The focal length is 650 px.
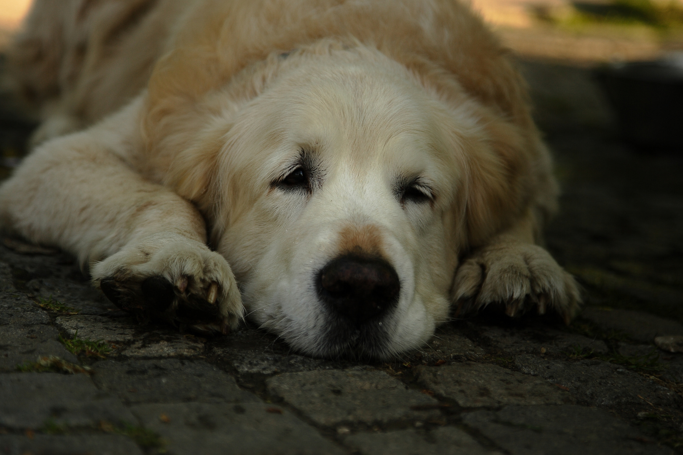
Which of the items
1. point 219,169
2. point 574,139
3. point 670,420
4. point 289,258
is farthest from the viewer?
point 574,139

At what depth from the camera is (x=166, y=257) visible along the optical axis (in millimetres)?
2297

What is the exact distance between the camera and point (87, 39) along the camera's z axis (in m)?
5.48

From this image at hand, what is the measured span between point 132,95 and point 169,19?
0.57 m

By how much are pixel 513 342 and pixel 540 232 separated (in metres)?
1.42

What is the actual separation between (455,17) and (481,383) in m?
2.11

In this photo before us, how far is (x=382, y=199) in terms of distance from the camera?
2.62 m

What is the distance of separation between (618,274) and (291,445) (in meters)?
2.89

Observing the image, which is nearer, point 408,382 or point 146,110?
point 408,382

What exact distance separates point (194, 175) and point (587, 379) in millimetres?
1904

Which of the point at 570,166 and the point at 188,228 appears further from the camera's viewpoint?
the point at 570,166

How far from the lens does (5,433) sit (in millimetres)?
1515

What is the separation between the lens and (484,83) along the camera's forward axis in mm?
3492

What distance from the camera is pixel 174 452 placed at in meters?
1.54

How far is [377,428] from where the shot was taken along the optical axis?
1.80m

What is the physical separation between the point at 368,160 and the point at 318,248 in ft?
1.68

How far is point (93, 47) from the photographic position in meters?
5.21

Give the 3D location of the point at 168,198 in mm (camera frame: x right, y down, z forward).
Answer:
(-783, -131, 2924)

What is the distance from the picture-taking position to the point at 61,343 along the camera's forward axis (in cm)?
206

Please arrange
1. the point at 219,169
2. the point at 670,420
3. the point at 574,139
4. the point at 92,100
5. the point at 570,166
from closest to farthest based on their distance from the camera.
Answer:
the point at 670,420, the point at 219,169, the point at 92,100, the point at 570,166, the point at 574,139

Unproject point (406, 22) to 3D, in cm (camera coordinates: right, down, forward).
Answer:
(34, -107, 338)

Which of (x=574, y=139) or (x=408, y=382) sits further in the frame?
(x=574, y=139)

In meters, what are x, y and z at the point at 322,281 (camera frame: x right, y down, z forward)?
(-0.07, 0.19, 2.29)
